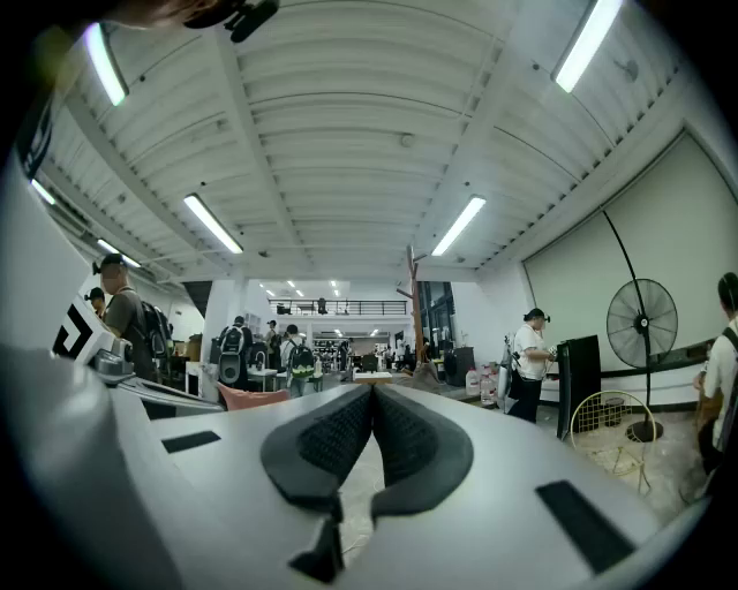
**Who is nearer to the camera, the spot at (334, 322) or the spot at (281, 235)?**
the spot at (281, 235)

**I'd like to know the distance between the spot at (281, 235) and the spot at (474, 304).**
4.91 m

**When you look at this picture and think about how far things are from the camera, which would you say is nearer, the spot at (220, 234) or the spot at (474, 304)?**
the spot at (220, 234)

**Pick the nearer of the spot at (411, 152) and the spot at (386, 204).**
the spot at (411, 152)

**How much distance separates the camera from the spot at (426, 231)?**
2.84 m

